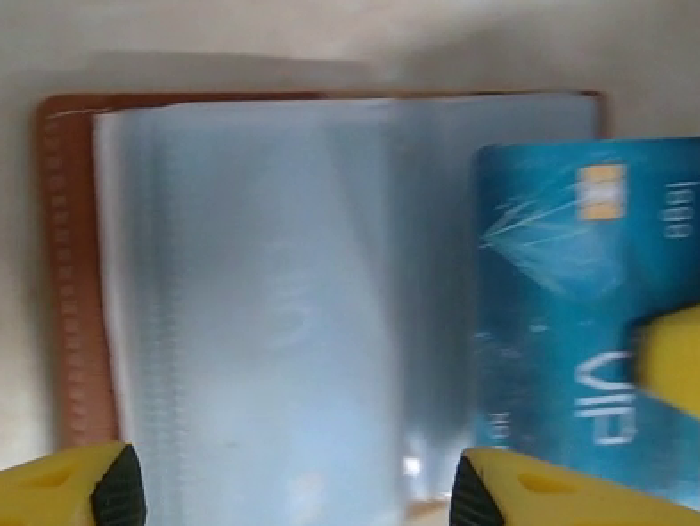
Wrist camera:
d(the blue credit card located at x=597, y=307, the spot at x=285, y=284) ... 6.4 cm
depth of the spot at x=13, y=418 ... 11.6 cm
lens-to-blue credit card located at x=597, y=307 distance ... 14.7 cm
